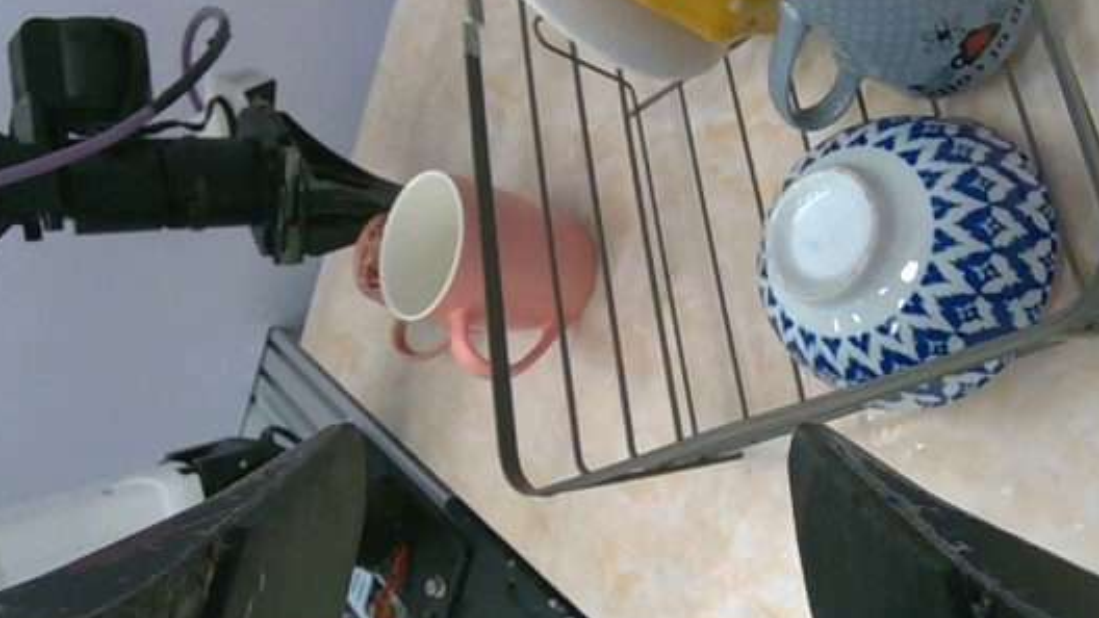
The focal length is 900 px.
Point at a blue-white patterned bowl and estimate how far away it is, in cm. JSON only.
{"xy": [910, 219], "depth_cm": 30.2}
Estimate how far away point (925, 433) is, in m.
0.363
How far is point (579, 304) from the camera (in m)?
0.524
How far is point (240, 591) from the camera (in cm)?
9.3
